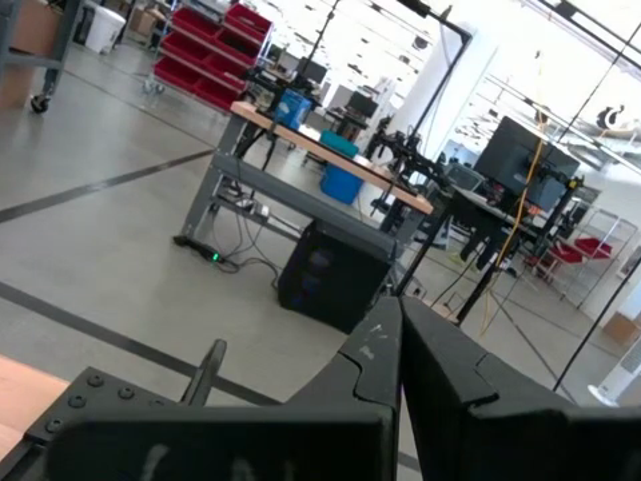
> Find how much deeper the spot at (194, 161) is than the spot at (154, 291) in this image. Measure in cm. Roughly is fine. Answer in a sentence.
The spot at (194, 161) sits 202 cm further back.
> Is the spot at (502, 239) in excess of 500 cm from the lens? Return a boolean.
false
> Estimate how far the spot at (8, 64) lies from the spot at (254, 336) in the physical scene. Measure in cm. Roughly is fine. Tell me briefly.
~237 cm
